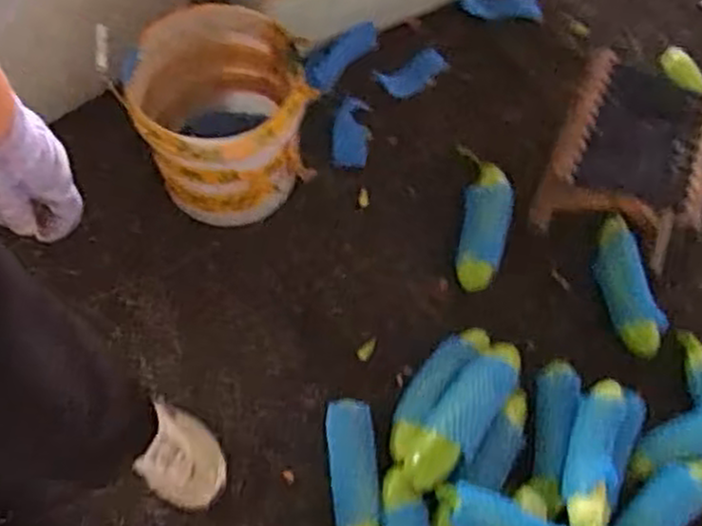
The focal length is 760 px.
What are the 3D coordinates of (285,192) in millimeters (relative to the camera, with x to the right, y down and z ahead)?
(-106, -114, 1228)

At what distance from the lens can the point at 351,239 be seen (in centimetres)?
123.8

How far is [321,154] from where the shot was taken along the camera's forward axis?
1.291 meters

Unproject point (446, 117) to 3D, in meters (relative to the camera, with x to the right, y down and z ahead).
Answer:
(0.168, -0.255, 1.331)

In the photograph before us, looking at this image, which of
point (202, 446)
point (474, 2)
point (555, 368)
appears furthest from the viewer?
point (474, 2)

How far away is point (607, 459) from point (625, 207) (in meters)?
0.392

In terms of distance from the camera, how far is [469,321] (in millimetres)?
1177

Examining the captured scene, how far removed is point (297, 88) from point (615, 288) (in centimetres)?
56.7

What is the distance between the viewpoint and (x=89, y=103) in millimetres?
1185

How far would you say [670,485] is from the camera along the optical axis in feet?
3.401

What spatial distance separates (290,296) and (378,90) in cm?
41.0

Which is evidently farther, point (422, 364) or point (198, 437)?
point (422, 364)

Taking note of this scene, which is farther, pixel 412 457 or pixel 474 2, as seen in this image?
pixel 474 2

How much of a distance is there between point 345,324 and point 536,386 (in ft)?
0.974

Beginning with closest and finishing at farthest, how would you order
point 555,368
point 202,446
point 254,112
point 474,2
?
1. point 202,446
2. point 555,368
3. point 254,112
4. point 474,2

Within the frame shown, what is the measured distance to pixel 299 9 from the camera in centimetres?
125.5

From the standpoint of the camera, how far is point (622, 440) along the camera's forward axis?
3.391 feet

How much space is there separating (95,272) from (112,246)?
0.157 ft

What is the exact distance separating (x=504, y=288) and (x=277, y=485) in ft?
1.519

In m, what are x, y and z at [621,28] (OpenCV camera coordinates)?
(0.543, -0.470, 1.526)

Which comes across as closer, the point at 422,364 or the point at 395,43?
the point at 422,364

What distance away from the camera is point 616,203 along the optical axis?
1179mm

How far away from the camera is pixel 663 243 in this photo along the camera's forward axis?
1.234 metres
